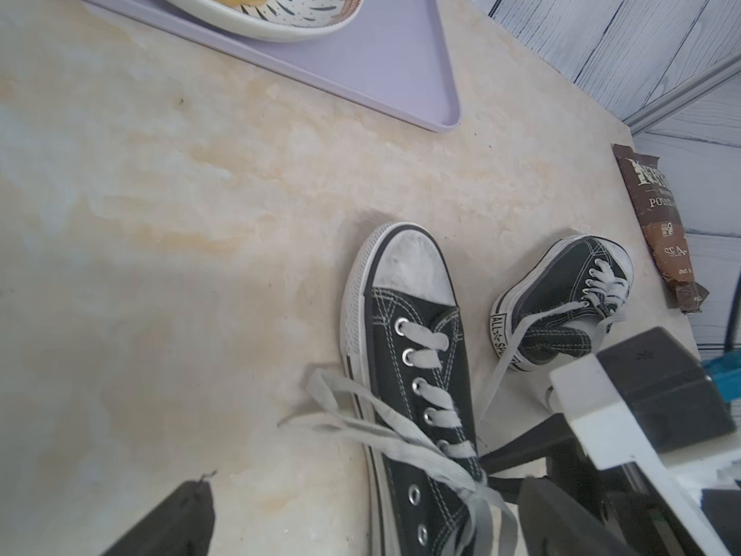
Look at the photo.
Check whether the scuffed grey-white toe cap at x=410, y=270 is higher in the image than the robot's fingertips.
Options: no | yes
yes
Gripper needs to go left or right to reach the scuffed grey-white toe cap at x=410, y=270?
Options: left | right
right
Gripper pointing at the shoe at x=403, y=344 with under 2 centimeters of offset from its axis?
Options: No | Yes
No
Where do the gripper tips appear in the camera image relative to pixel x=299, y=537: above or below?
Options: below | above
above
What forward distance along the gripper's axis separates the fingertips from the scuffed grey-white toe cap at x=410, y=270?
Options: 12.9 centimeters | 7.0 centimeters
12.9 centimeters
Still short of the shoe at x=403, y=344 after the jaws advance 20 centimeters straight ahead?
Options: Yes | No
No
